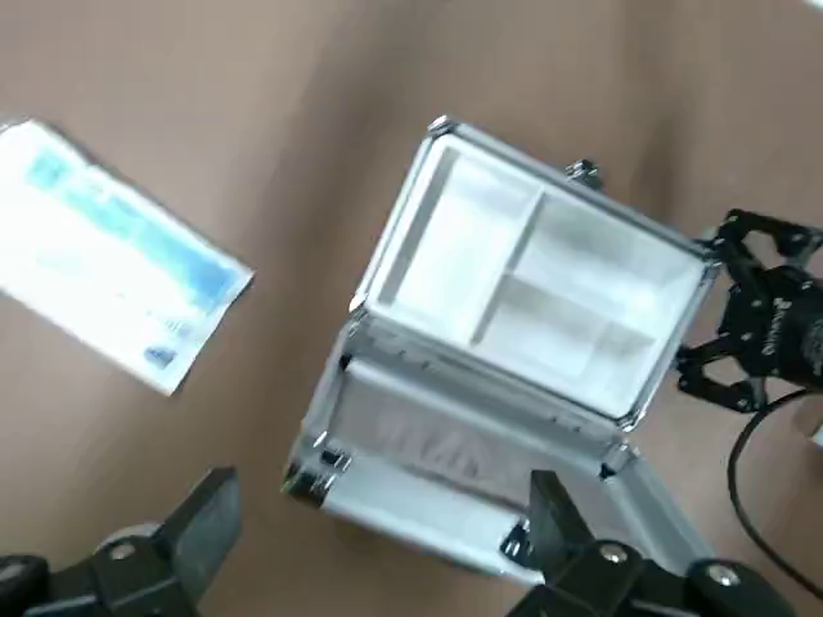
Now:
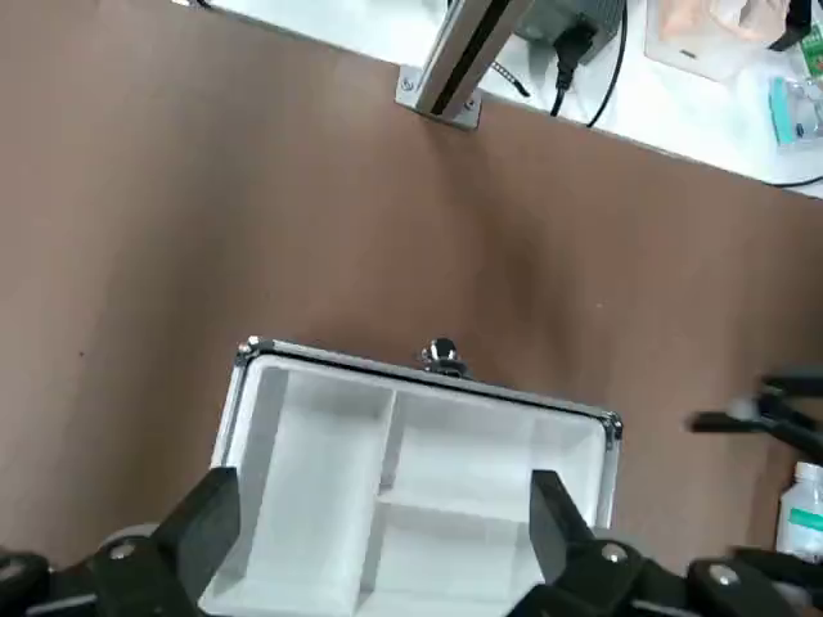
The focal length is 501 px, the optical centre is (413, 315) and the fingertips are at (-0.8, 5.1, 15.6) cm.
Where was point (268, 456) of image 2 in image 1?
[428, 217]
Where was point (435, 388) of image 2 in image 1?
[572, 195]
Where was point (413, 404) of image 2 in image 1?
[551, 203]
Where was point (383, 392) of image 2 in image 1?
[531, 188]
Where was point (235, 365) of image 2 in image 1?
[427, 135]
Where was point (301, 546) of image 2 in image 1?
[441, 290]
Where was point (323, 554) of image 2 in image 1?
[455, 300]
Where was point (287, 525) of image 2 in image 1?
[432, 271]
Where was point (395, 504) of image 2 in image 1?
[515, 278]
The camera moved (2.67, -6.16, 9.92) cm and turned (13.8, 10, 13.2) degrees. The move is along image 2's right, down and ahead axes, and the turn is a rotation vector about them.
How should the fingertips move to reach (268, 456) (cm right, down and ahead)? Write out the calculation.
In image 1: (428, 217)
Lens distortion: small
Without the rotation = (428, 217) rotated by (-13.8, -10, -13.2) degrees = (332, 347)
Shift in y = 347 - 456 = -109 px
Pixels from centre = 347 - 315 = 32 px
Depth = (focal length * move down - pixels from centre * move ahead) / shift = (501 * (-6.16) - 32 * 9.92) / (-109) = (-3086.16 - 317.44) / (-109) = -3403.6 / (-109) = 31.2 cm
Right of the camera ≈ -9.2 cm
Down from the camera ≈ 8.9 cm
From the fingertips = (right, down, depth) - fingertips = (-9.2, 8.9, 31.2) - (-0.8, 5.1, 15.6) = (-8.4, 3.8, 15.6) cm
Would closing now pinch that exact spot? no
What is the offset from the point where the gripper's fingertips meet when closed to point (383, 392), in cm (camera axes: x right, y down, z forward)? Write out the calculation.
In image 1: (531, 188)
Lens distortion: small
Without the rotation = (531, 188) rotated by (-13.8, -10, -13.2) degrees = (423, 300)
Shift in y = 300 - 392 = -92 px
Pixels from centre = 300 - 315 = -15 px
Depth = (focal length * move down - pixels from centre * move ahead) / shift = (501 * (-6.16) - (-15) * 9.92) / (-92) = (-3086.16 - (-148.8)) / (-92) = -2937.36 / (-92) = 31.9 cm
Right of the camera = (x - centre x) * depth / focal length = (383 - 413) * 31.9 / 501 = -1.9 cm
Down from the camera = (y - centre y) * depth / focal length = (392 - 315) * 31.9 / 501 = 4.9 cm
From the fingertips = (right, down, depth) - fingertips = (-1.9, 4.9, 31.9) - (-0.8, 5.1, 15.6) = (-1.1, -0.2, 16.3) cm
Would closing now pinch that exact spot? no
